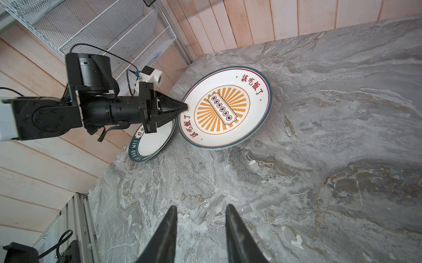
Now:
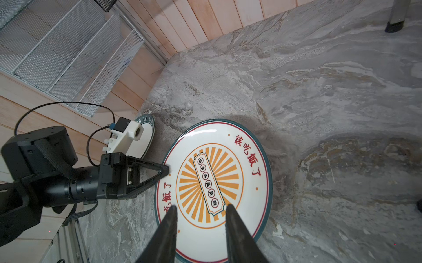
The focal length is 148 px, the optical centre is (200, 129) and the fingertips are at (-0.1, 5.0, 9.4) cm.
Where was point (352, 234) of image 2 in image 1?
[376, 256]
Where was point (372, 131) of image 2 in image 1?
[407, 161]
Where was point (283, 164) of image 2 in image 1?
[308, 178]
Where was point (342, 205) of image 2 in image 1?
[368, 227]
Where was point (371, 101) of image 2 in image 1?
[408, 132]
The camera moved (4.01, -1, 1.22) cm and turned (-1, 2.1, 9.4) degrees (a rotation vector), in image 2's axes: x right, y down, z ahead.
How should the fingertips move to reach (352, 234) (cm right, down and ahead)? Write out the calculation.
In image 1: (376, 256)
Lens distortion: small
With the camera's turn undone = (376, 256) rotated by (1, -2.1, -9.4) degrees = (378, 218)
Shift in x = 378 - 352 = 26 px
Pixels from centre = 378 - 200 = 178 px
Depth = (focal length × move right - pixels from centre × move ahead) / shift = (148 × 4.01 - 178 × 1.22) / 26 = (593.48 - 217.16) / 26 = 376.32 / 26 = 14.5 cm
Right of the camera ≈ 15.0 cm
Down from the camera ≈ 9.7 cm
Offset = (right, down, depth) - fingertips = (15.0, 9.7, 14.5) - (-0.1, 5.0, 9.4) = (15.1, 4.7, 5.1) cm
Is that point where the fingertips would close? no
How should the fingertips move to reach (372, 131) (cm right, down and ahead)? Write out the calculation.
In image 1: (407, 161)
Lens distortion: small
With the camera's turn undone = (407, 161) rotated by (1, -2.1, -9.4) degrees = (394, 125)
Shift in x = 394 - 372 = 22 px
Pixels from centre = 394 - 200 = 194 px
Depth = (focal length × move right - pixels from centre × move ahead) / shift = (148 × 4.01 - 194 × 1.22) / 22 = (593.48 - 236.68) / 22 = 356.8 / 22 = 16.2 cm
Right of the camera ≈ 19.0 cm
Down from the camera ≈ 0.2 cm
Offset = (right, down, depth) - fingertips = (19.0, 0.2, 16.2) - (-0.1, 5.0, 9.4) = (19.1, -4.8, 6.8) cm
Is that point where the fingertips would close? no
